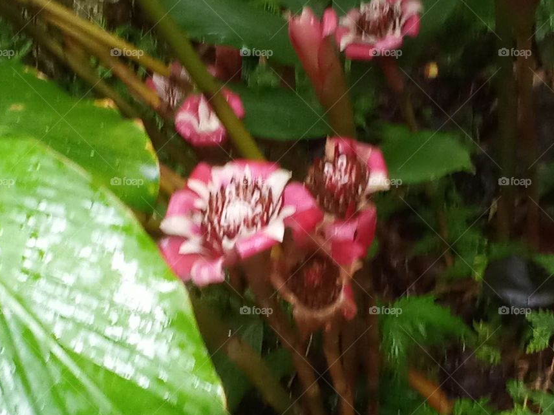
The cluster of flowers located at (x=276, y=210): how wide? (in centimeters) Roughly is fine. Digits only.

17

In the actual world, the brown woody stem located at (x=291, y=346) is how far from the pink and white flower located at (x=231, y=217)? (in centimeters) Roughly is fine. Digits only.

14

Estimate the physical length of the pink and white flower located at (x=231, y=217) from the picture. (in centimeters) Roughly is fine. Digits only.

13

